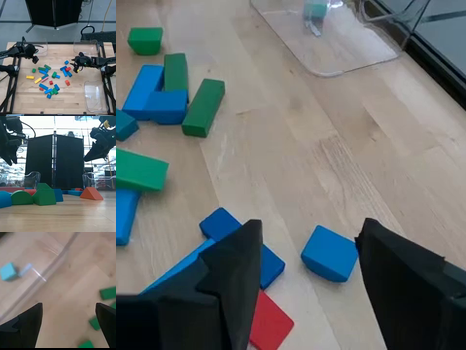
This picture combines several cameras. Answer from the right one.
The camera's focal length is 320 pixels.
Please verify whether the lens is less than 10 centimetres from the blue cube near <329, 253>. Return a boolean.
False

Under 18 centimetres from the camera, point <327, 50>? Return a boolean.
False

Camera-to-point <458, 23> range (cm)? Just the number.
234.2

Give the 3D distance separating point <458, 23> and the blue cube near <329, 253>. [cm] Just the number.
270.3

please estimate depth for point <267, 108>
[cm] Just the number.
35.1

